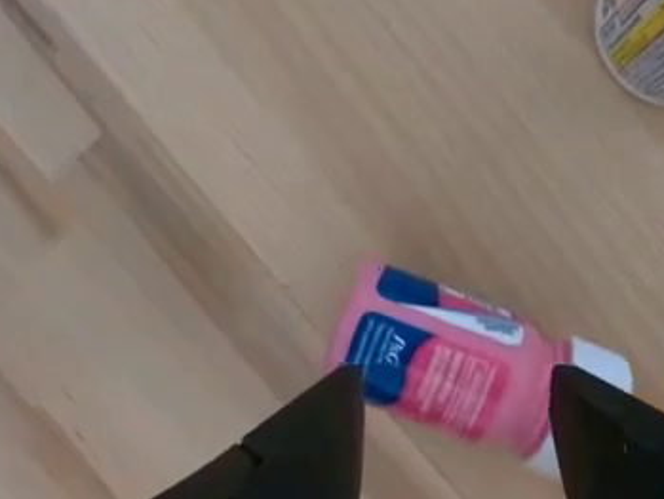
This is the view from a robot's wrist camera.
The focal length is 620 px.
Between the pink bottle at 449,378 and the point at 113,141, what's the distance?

271 millimeters.

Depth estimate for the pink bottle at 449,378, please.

151 millimeters.

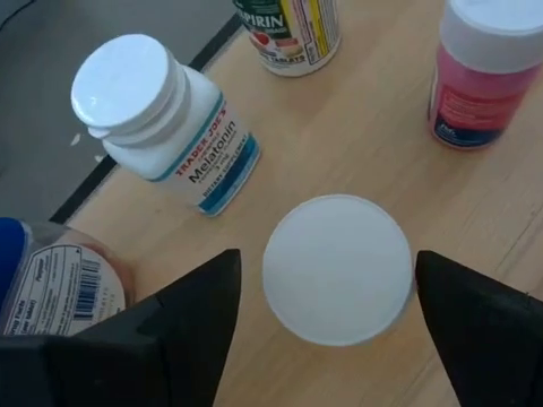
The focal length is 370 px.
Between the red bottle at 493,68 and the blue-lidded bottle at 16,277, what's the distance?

178 millimeters.

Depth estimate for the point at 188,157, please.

151 millimeters.

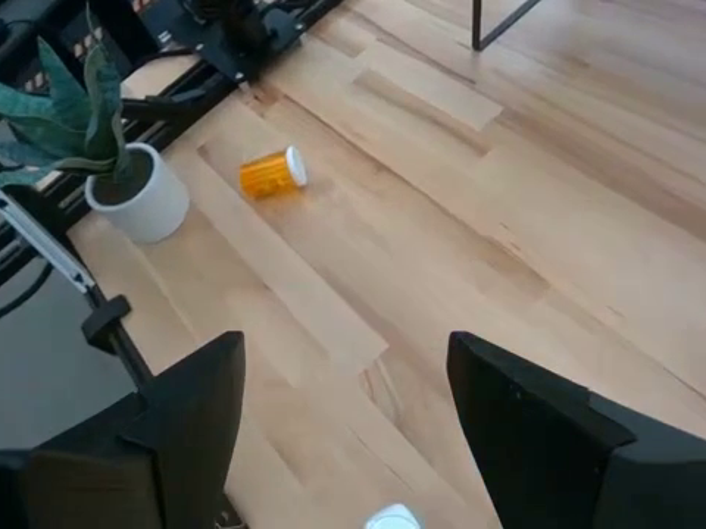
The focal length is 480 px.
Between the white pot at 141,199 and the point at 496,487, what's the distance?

496 millimeters.

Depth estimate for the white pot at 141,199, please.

499 millimeters.

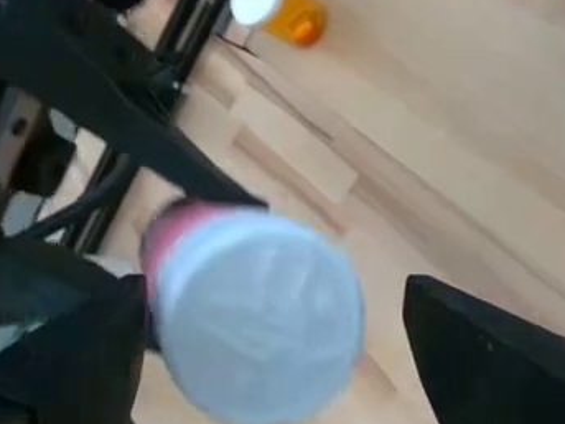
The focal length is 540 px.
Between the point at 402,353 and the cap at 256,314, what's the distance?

451 millimeters.

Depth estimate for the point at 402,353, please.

514 millimeters.

